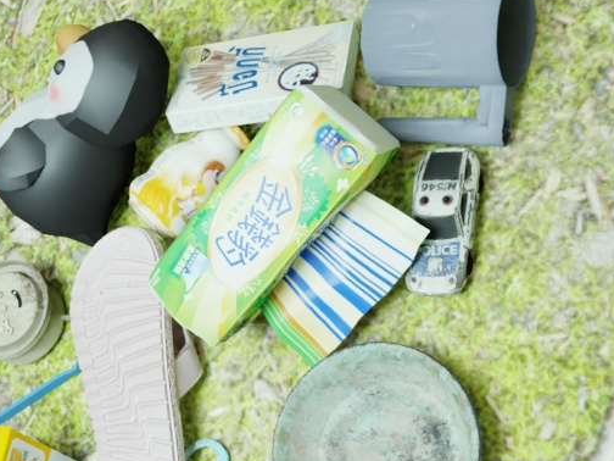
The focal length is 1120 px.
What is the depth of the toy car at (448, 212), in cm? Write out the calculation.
Endpoints: (450, 147), (435, 296)
Physical size ≈ 11.0 cm
Size in pixels = √((450 - 435)² + (296 - 147)²) = 150 px
Depth = focal length × physical size / size in pixels = 1120 × 11.0 / 150 = 82.1 cm
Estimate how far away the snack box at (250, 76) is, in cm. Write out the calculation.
Endpoints: (171, 95), (355, 64)
Physical size ≈ 15.2 cm
Size in pixels = √((355 - 171)² + (95 - 64)²) = 187 px
Depth = focal length × physical size / size in pixels = 1120 × 15.2 / 187 = 91.0 cm
